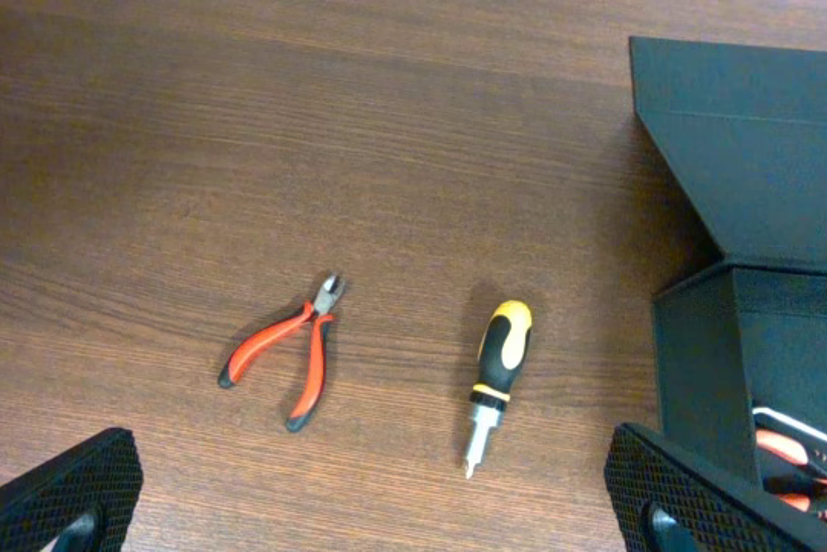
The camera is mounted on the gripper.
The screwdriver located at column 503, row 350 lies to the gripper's right.
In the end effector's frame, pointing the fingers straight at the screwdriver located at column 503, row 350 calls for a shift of 8.4cm to the right and 11.4cm down.
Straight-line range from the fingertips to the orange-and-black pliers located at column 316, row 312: 26.0cm.
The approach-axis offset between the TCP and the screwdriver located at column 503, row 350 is 20.1cm.
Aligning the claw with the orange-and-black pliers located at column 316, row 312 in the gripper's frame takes 4.2cm to the left and 10.5cm down.
